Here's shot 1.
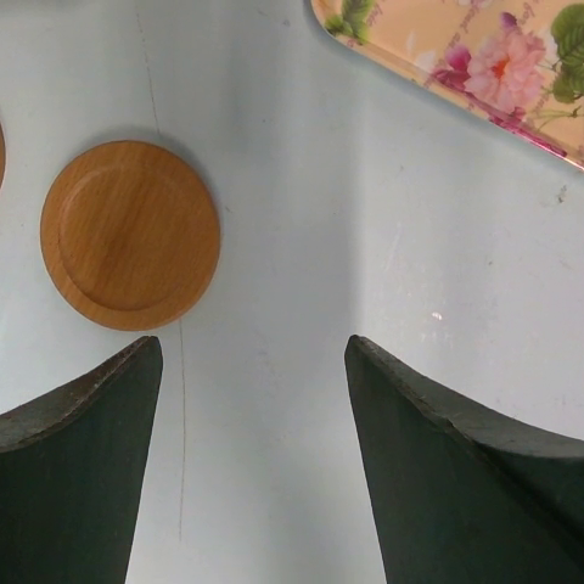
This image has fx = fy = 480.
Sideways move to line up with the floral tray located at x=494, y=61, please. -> Roughly 9.8 centimeters right.
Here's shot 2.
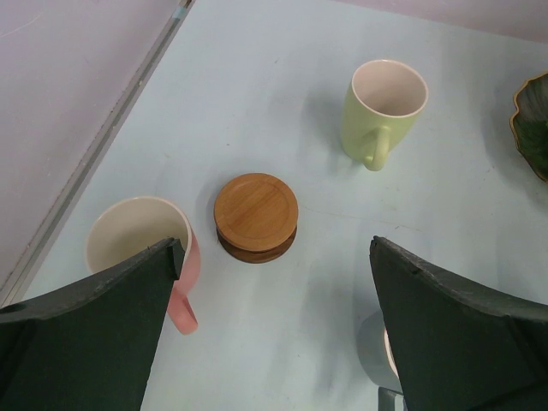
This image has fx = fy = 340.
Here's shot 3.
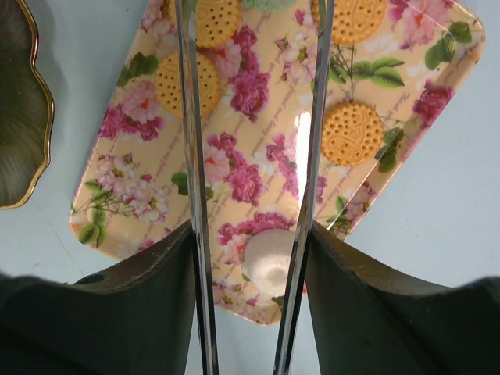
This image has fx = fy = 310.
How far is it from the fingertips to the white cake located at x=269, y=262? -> The white cake located at x=269, y=262 is 10.7 centimeters away.
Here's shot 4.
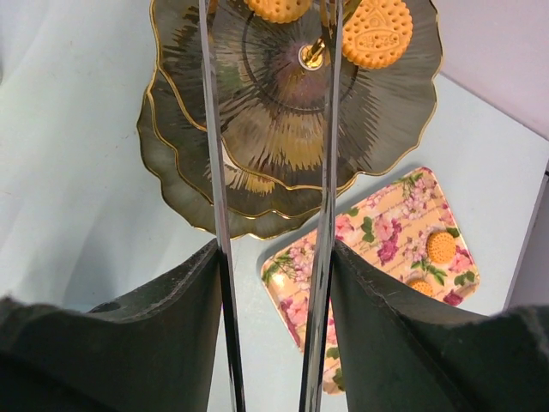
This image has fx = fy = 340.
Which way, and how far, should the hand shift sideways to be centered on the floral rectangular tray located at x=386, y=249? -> 15.6 centimeters right, approximately.
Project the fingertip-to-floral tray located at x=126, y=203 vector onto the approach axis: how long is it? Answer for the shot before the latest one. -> 7.4 centimeters.
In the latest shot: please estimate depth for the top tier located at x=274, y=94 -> Its depth is about 19.5 centimeters.
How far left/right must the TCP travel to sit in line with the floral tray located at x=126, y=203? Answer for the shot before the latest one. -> 10.8 centimeters left or so.
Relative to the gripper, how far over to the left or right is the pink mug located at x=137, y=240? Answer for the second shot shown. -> It's 12.8 centimeters left.
